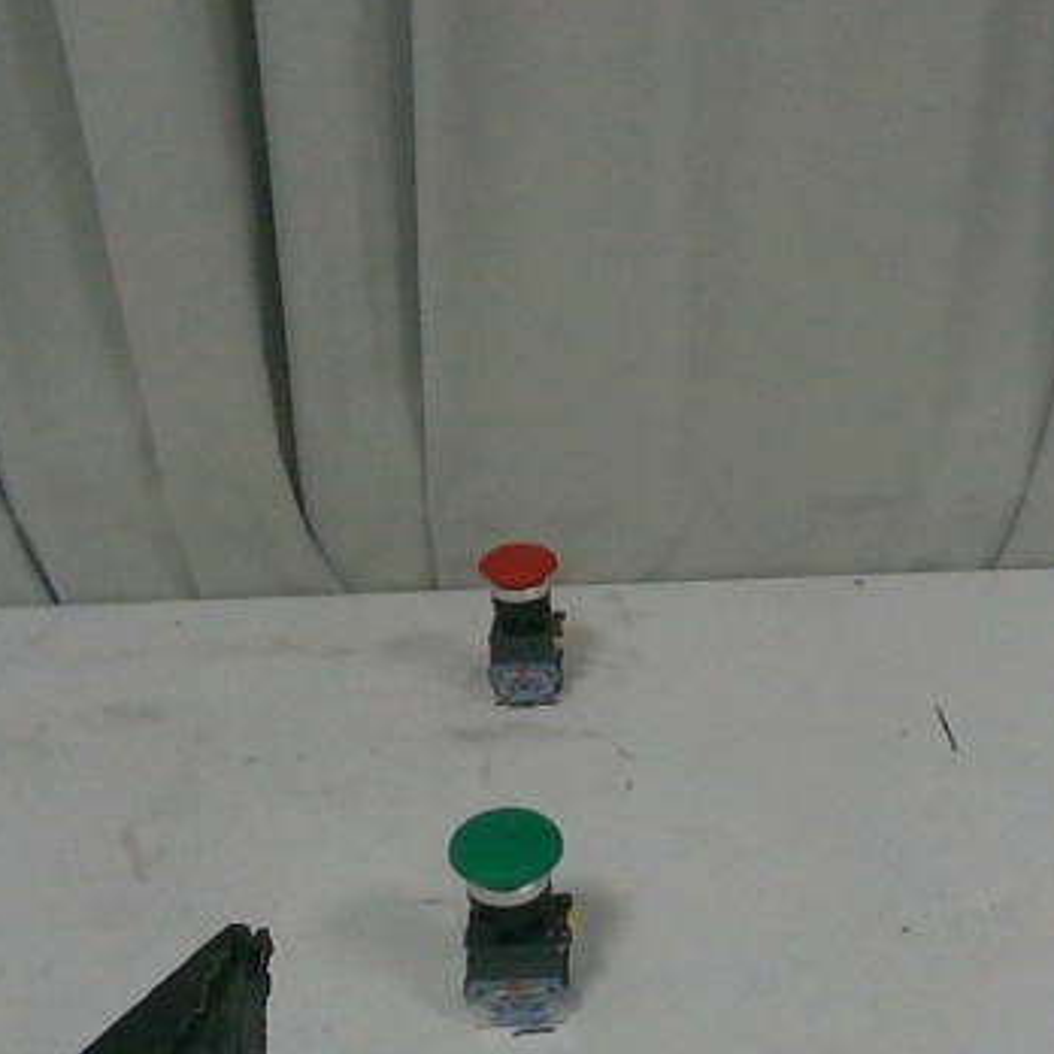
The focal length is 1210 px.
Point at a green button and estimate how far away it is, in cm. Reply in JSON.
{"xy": [507, 849], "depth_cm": 39.6}
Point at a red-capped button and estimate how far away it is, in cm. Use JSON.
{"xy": [513, 567], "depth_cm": 58.2}
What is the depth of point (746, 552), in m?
0.704
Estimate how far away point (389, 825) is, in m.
0.531
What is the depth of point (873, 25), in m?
0.538
